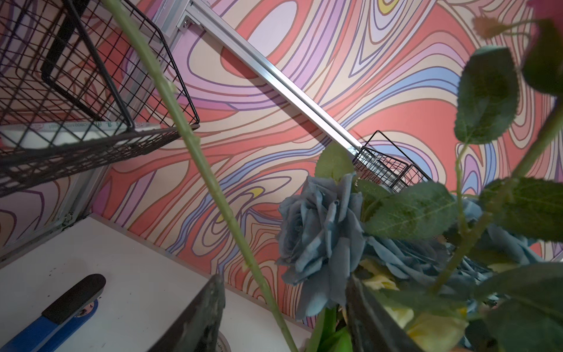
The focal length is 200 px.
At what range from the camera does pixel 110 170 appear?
1.419 ft

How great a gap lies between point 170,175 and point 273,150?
0.240m

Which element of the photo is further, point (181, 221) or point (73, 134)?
point (181, 221)

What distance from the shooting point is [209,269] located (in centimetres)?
52.0

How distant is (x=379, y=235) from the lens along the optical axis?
11.0 centimetres

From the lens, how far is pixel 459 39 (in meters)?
0.452

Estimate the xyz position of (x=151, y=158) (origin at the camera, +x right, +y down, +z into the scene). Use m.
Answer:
(-0.286, -0.036, 0.436)

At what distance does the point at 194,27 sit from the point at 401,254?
47.1 cm

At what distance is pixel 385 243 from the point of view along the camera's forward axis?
0.432 ft

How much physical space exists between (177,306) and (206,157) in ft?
0.943

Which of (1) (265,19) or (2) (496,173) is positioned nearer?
(1) (265,19)

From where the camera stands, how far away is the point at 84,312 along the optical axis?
11.58 inches

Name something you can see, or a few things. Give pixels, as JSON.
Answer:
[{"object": "thin green stem", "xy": [212, 183]}]

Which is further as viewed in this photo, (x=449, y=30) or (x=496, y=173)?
(x=496, y=173)

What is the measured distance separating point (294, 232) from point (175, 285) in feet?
1.293

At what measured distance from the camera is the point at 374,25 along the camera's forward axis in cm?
42.1

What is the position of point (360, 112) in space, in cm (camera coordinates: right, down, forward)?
(18.7, -14.2, 46.7)

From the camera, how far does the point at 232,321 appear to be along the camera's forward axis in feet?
1.447
